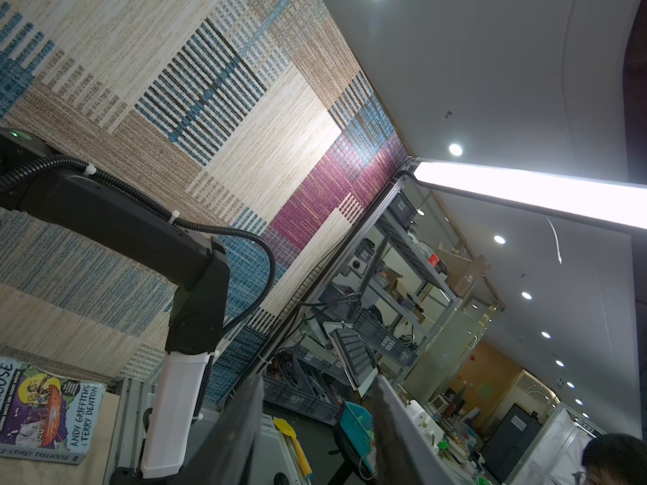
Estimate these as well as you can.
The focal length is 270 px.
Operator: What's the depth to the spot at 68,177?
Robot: I'd estimate 26.3 cm.
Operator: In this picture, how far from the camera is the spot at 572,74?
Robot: About 144.6 cm.
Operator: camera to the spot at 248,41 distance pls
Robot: 54.6 cm, roughly.
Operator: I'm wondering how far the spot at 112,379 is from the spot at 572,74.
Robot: About 228.6 cm apart.
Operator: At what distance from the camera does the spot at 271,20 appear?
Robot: I'd say 55.3 cm.
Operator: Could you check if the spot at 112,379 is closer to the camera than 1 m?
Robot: yep
